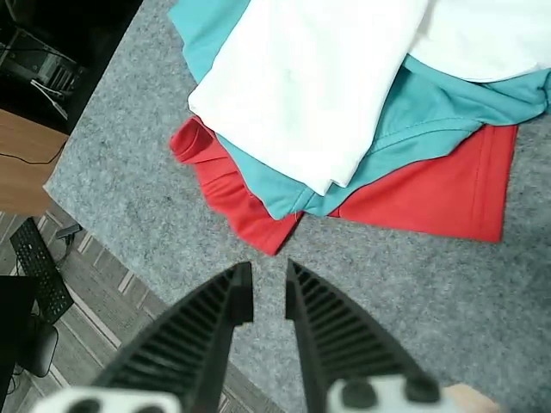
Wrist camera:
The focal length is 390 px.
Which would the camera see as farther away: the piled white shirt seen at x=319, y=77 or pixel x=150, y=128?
pixel x=150, y=128

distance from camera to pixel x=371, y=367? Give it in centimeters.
around 8.2 cm

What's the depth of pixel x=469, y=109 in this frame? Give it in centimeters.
around 25.3 cm

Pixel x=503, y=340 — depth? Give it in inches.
around 9.4 in

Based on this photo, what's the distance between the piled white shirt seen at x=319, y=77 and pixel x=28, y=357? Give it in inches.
around 49.2 in

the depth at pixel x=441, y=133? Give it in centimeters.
around 25.9 cm

